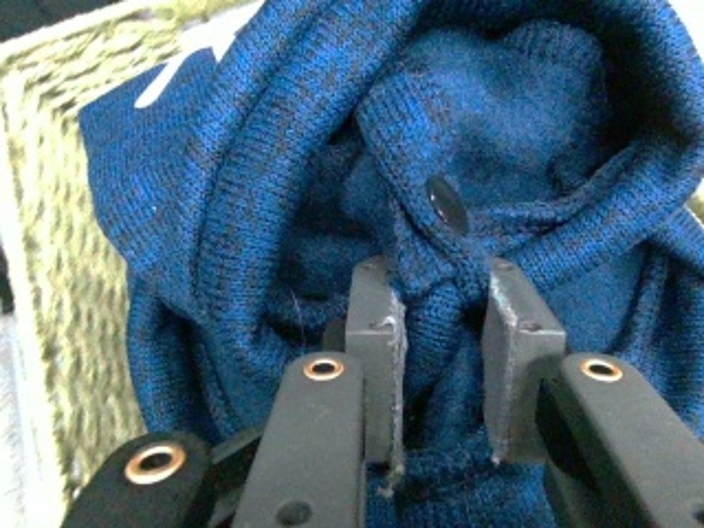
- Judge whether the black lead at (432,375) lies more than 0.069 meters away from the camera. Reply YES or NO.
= not found
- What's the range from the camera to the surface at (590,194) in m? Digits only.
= 0.104
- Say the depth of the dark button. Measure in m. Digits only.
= 0.094
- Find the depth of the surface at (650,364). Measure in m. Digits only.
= 0.124
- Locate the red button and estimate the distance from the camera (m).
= not in frame
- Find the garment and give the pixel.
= (540,166)
